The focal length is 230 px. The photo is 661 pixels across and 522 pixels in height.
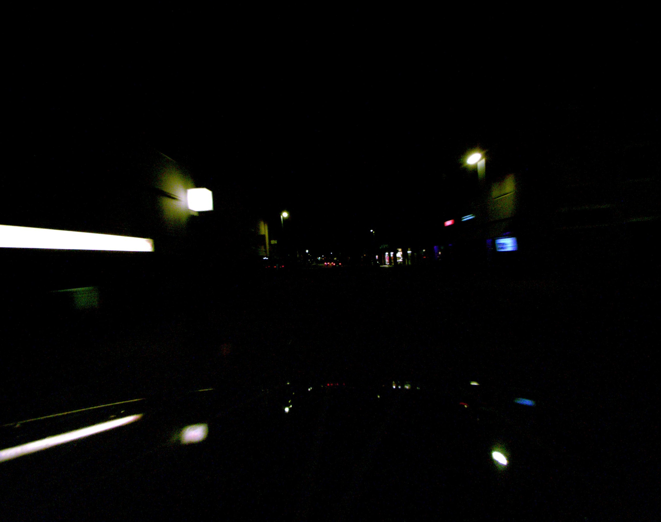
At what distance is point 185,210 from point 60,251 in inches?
182

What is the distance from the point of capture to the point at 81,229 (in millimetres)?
2102

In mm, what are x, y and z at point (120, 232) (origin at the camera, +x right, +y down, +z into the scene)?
(-5732, -842, 6299)

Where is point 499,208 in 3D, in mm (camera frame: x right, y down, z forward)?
(8928, -2930, 12343)

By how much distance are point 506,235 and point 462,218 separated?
3803 mm

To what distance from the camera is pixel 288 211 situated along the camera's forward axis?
46.5m

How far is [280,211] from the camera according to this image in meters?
30.9

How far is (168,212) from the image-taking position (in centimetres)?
816

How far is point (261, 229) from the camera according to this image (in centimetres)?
1971

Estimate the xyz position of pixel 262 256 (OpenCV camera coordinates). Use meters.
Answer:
(-5.85, -0.64, 19.55)

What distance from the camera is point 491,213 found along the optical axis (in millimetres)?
12992

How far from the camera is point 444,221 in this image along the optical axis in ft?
61.5

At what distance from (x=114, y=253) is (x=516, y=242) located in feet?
51.0

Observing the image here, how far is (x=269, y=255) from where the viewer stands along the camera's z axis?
2280cm

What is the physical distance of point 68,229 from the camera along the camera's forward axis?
2.01m
